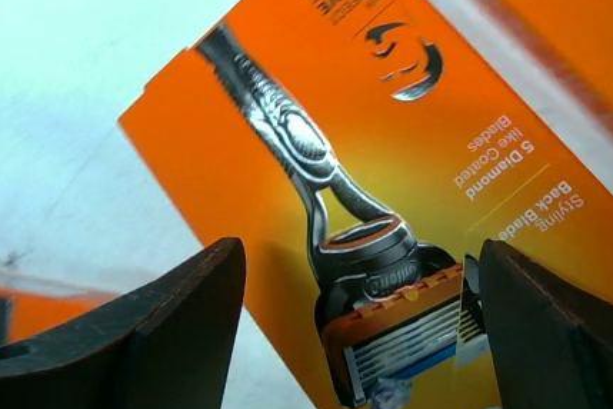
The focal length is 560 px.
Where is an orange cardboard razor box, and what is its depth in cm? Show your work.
Pixel: (330, 130)
Edges: (291, 369), (546, 129)
Size in pixels = sqrt((546 - 291)^2 + (369 - 129)^2) = 350 px
Actual size: about 9.4 cm
Distance = focal length * actual size / size in pixels = 560 * 9.4 / 350 = 15.0 cm
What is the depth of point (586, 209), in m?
0.140
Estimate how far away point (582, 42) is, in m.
0.148
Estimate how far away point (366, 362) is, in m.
0.149
